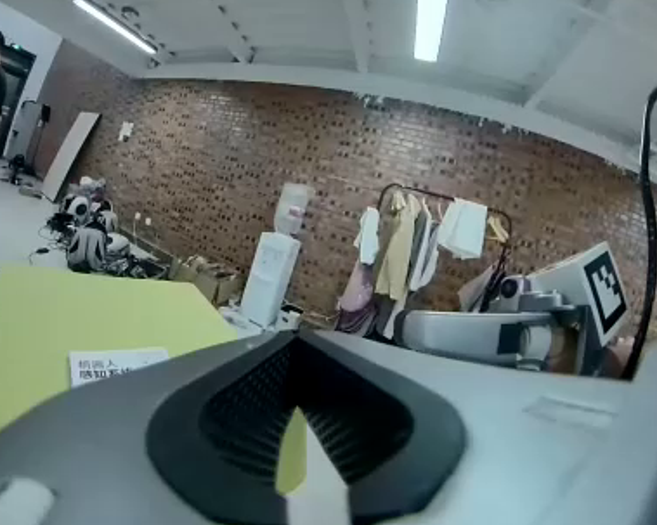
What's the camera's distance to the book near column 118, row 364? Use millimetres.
About 386 millimetres

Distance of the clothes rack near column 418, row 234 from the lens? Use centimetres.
About 175.5 centimetres

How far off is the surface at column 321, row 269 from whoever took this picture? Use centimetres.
About 254.6 centimetres

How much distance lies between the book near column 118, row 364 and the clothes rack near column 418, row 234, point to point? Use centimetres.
About 172.5 centimetres

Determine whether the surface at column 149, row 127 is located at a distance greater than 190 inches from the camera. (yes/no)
No

